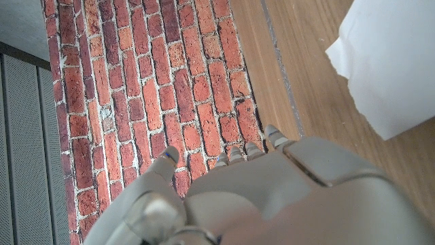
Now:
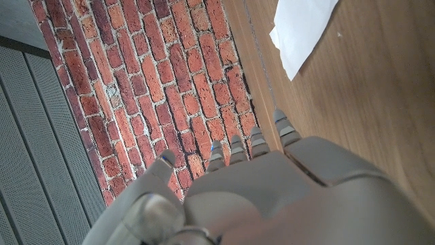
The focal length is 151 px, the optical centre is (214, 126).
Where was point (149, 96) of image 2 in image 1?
[146, 122]
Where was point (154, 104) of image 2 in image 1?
[150, 132]
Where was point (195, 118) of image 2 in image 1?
[194, 154]
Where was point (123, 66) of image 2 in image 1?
[123, 87]
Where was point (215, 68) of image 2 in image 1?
[224, 99]
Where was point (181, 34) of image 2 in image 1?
[189, 59]
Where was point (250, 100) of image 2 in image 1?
[263, 140]
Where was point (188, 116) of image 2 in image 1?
[186, 151]
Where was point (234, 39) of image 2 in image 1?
[247, 70]
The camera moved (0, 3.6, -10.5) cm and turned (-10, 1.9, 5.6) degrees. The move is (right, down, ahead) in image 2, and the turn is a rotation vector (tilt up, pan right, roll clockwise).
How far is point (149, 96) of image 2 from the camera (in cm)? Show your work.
Match in image 1: (146, 122)
Lens distortion: small
With the camera's turn undone = (146, 122) rotated by (10, -1.9, -5.6) degrees = (137, 102)
Disparity in x = 137 − 149 = -12 px
Pixels from centre = 137 − 214 = -77 px
Depth = (focal length × move right − pixels from centre × move ahead) / disparity = (151 × 0 − (-77) × (-10.5)) / (-12) = (0 − 808.5) / (-12) = -808.5 / (-12) = 67.4 cm
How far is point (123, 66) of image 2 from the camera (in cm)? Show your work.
Match in image 1: (123, 87)
Lens distortion: small, but non-square pixels can throw off triangulation
Estimated depth ≈ 66.3 cm
